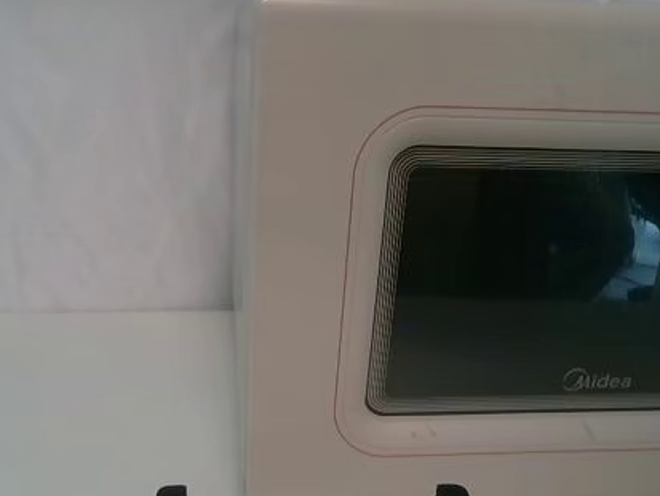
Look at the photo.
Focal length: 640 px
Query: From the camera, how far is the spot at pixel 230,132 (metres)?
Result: 0.522 metres
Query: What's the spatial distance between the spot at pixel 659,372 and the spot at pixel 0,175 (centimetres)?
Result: 47.5 centimetres
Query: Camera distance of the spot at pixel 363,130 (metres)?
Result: 0.235 metres
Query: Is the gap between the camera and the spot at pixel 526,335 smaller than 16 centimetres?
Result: no
